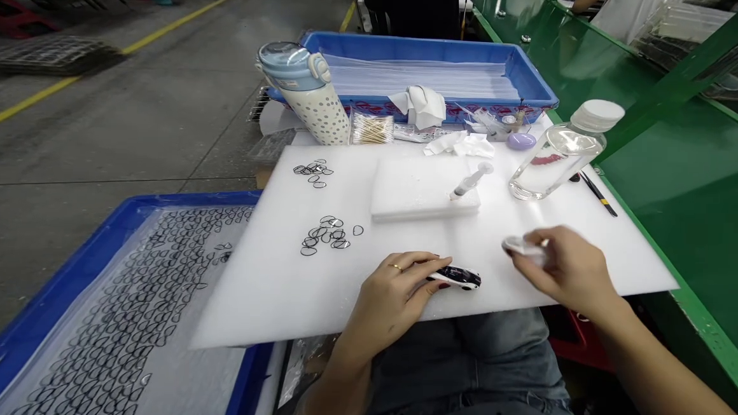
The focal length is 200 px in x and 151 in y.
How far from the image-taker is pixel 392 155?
38.1cm

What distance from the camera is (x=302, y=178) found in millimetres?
396

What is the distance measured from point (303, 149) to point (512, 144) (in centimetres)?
39.7

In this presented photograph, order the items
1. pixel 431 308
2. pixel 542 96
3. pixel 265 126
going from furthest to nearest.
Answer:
1. pixel 265 126
2. pixel 542 96
3. pixel 431 308

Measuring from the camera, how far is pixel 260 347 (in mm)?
426

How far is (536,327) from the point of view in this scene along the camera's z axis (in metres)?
0.274

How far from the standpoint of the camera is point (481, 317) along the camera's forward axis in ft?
0.988

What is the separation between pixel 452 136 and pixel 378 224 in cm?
25.3

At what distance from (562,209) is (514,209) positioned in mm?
83

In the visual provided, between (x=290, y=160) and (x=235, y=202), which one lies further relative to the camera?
(x=235, y=202)

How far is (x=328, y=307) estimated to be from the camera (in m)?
0.268

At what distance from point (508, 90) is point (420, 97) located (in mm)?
317

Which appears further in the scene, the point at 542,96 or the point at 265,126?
the point at 265,126

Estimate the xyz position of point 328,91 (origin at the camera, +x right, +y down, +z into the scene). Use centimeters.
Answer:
(-5.5, -23.5, 35.4)

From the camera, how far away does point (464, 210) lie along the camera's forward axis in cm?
25.5

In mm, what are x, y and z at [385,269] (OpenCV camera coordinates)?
(18, 90, 229)

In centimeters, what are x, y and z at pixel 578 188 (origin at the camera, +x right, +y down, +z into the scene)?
(35.1, -4.5, 24.8)

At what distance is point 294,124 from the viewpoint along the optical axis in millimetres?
523

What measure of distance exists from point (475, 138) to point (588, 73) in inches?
70.51

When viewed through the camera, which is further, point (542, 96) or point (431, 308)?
point (542, 96)

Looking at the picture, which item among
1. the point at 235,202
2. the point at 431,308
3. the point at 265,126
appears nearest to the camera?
the point at 431,308

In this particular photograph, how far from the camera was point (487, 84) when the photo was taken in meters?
0.479

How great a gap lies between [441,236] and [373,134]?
0.293m
